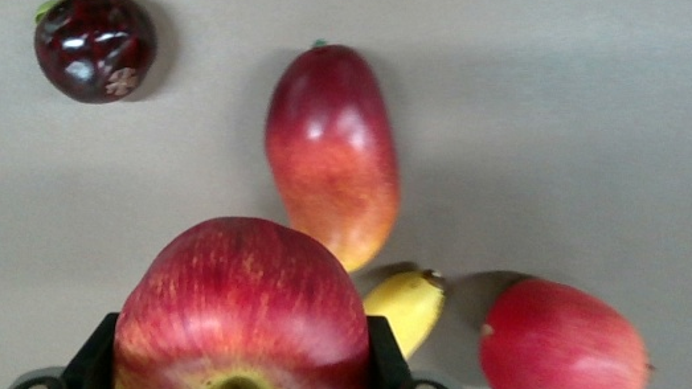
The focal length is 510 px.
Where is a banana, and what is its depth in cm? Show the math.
Position in the image: (410, 297)
Edges: (389, 278), (433, 327)
Apparent size = sqrt((433 - 389)^2 + (327 - 278)^2) = 66 px
Physical size ≈ 3.6 cm
Depth = focal length * physical size / apparent size = 510 * 3.6 / 66 = 27.8 cm
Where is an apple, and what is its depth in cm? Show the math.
Position in the image: (240, 367)
Edges: (114, 343), (368, 343)
Apparent size = 368 - 114 = 254 px
Physical size ≈ 6.5 cm
Depth = focal length * physical size / apparent size = 510 * 6.5 / 254 = 13.1 cm
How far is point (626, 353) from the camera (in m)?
0.25
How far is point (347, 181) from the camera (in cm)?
25.0
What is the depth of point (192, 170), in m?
0.31
